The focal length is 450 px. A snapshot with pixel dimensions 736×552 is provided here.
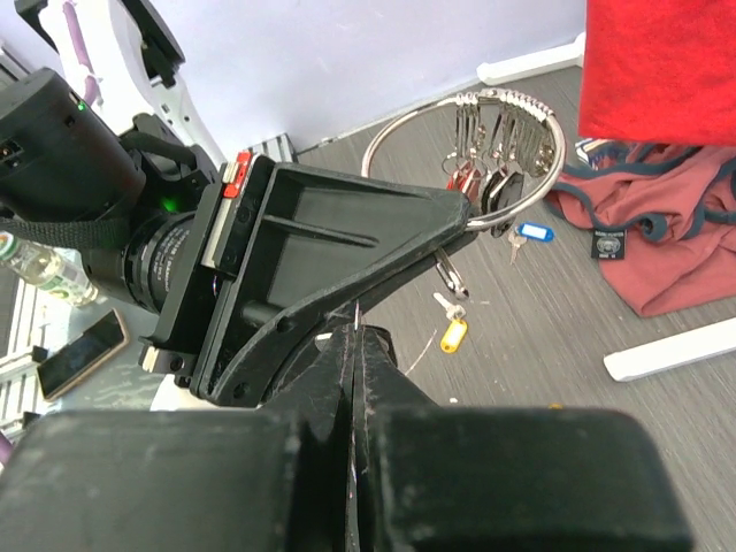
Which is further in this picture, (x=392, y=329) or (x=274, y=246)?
(x=392, y=329)

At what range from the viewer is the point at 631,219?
0.55 meters

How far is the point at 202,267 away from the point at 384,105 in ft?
2.51

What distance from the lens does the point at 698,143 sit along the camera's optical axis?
0.47m

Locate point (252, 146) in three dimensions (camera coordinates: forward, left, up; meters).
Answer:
(0.874, 0.212, 0.261)

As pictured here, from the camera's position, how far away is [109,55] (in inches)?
13.16

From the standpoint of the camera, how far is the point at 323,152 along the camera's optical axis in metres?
0.82

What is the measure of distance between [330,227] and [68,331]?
2.595 feet

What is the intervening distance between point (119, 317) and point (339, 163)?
0.46 metres

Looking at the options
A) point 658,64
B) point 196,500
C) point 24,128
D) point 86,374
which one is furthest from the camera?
point 86,374

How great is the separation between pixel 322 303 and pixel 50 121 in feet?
0.44

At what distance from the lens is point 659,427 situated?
0.49 metres

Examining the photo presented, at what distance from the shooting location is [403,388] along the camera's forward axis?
0.295 feet

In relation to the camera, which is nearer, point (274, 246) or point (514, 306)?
point (274, 246)

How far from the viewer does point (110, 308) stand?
778mm

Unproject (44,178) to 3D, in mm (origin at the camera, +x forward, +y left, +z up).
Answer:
(185, 131, 42)

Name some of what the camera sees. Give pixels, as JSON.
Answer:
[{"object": "keyring", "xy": [559, 155]}]

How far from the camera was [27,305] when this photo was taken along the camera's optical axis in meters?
0.84
